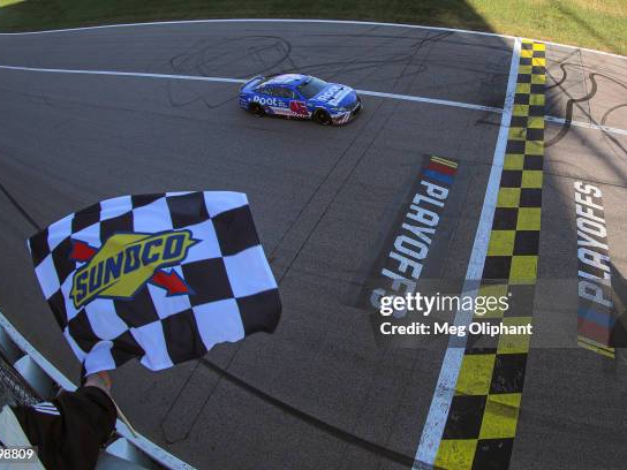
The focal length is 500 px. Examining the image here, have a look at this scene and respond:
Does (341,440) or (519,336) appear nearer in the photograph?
(341,440)

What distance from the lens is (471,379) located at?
6.46 metres

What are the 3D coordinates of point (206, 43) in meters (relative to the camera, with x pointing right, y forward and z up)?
(-3.96, 18.53, 7.12)

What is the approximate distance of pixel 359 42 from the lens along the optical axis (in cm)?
1638

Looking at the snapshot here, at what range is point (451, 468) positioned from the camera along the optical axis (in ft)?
18.3

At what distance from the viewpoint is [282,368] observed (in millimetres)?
6755

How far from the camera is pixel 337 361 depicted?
6778 mm

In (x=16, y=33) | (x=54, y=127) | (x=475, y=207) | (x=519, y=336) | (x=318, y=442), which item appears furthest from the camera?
(x=16, y=33)

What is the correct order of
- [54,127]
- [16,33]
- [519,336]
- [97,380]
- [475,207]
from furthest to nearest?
[16,33]
[54,127]
[475,207]
[519,336]
[97,380]

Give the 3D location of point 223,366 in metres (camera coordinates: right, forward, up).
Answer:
(-1.24, 6.82, -1.80)

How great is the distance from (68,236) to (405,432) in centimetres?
427

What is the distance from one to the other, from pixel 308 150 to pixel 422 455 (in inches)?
286

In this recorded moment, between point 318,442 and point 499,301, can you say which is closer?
point 318,442

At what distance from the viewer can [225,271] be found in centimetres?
386

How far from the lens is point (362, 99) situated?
1312cm

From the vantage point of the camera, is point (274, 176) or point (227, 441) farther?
point (274, 176)

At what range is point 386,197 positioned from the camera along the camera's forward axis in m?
9.64

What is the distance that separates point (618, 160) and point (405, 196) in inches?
180

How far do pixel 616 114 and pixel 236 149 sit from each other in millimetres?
8857

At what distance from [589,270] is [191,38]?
16.7 metres

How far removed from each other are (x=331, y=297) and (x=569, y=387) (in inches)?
132

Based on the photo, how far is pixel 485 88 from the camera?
13104mm

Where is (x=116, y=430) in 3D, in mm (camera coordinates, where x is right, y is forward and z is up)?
(-2316, 5863, -2301)
